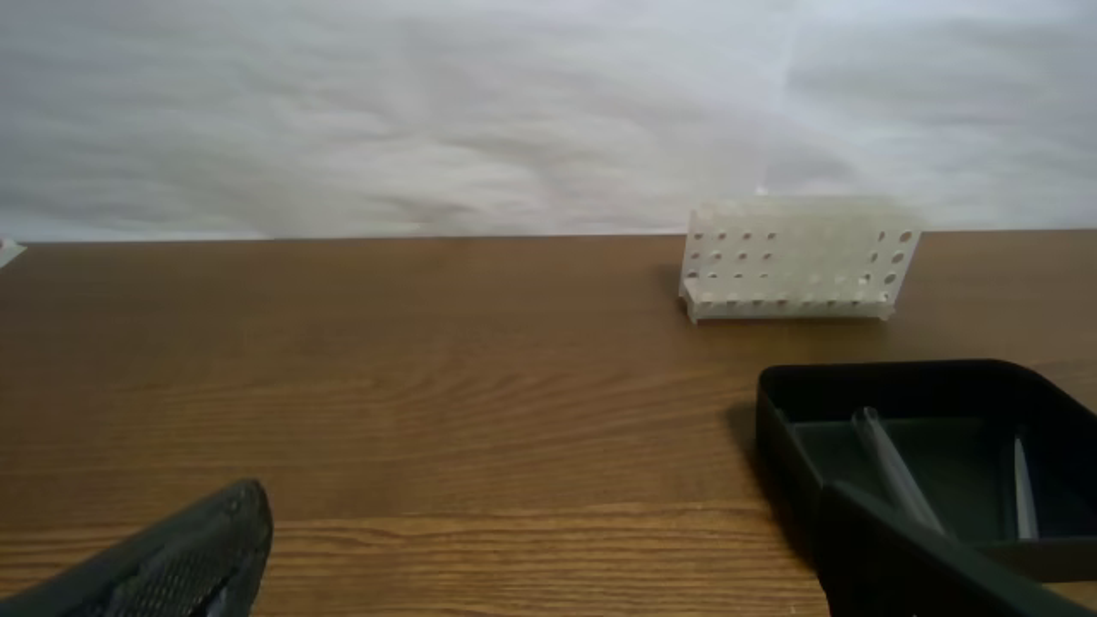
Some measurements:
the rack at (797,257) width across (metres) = 0.103
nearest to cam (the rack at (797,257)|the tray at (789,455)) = tray
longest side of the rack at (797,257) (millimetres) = 189
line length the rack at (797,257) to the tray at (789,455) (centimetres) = 20.8
